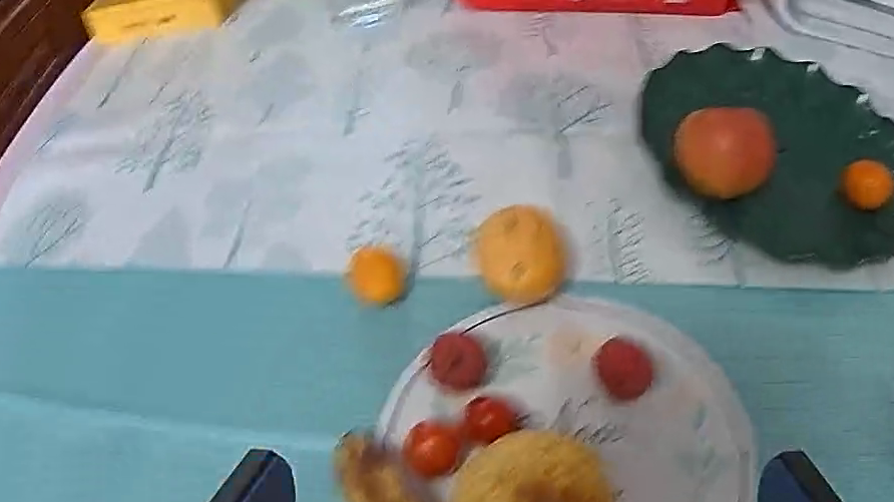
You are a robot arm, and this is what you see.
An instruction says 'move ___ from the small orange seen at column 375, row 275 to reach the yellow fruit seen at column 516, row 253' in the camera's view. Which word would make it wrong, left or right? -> Left.
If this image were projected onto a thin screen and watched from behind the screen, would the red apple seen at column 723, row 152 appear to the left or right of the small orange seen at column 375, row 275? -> Left.
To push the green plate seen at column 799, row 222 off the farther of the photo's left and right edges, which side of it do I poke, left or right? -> Right.
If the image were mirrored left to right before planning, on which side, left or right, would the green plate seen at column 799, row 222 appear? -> Left.
